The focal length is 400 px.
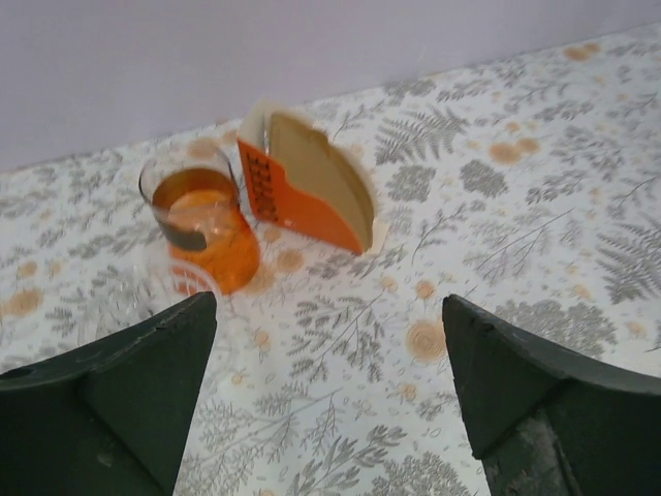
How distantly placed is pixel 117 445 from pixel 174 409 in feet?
0.096

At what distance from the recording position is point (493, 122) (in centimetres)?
55.6

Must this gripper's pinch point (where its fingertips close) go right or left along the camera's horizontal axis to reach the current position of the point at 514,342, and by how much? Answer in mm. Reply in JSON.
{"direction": "right", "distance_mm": 46}

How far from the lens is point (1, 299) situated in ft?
1.283

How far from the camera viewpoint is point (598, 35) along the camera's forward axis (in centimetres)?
68.5

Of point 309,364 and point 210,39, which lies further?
point 210,39

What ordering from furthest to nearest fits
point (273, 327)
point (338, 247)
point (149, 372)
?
point (338, 247) → point (273, 327) → point (149, 372)

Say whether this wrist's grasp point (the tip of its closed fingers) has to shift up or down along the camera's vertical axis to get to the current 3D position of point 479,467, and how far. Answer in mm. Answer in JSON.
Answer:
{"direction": "down", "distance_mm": 41}

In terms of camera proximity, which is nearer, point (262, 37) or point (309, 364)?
point (309, 364)

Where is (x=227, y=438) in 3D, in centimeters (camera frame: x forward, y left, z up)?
(33.3, 8.7, -15.5)

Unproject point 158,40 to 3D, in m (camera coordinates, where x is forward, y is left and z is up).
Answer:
(0.422, 0.184, 0.223)

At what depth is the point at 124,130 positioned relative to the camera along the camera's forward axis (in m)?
0.493

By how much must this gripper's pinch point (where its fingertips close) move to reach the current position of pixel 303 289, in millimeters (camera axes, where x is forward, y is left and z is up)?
(259, 27, -19)

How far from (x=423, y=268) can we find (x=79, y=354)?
0.373 m

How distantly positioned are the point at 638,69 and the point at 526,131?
0.272 meters

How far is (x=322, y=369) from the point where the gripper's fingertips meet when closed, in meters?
0.234

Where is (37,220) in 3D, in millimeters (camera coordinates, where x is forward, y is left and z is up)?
(442, 326, 35)

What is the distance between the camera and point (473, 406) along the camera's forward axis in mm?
116

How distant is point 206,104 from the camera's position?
0.507 meters

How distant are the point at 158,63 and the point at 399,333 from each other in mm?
388

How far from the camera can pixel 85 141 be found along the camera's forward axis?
0.483 meters

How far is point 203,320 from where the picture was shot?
0.136 meters

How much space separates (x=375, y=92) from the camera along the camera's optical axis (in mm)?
582

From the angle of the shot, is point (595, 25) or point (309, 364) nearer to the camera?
point (309, 364)

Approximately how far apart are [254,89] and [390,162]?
0.199 m

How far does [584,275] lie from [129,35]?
539mm

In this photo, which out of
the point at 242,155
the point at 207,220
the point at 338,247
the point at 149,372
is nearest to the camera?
the point at 149,372
